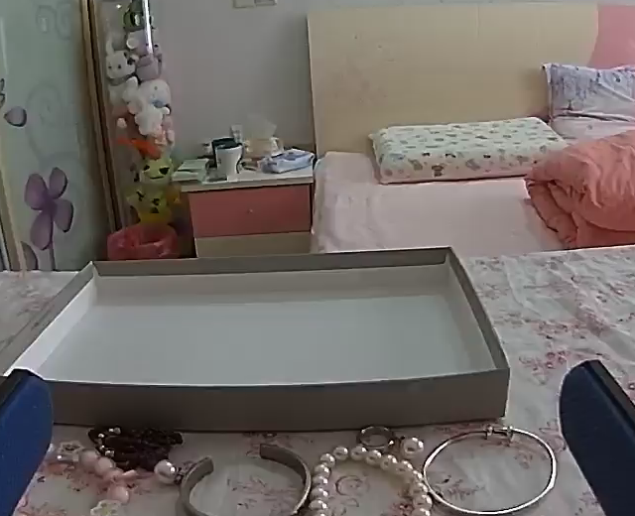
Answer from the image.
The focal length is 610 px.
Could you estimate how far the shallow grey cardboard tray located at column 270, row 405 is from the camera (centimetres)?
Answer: 34.4cm
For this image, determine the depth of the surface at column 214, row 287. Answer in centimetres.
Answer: 54.3cm
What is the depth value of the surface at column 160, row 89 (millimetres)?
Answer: 2221mm
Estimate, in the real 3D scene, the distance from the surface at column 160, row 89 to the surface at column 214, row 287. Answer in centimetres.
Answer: 187.5cm
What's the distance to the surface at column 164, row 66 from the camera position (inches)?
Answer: 92.8in
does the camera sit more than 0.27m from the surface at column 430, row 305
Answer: yes
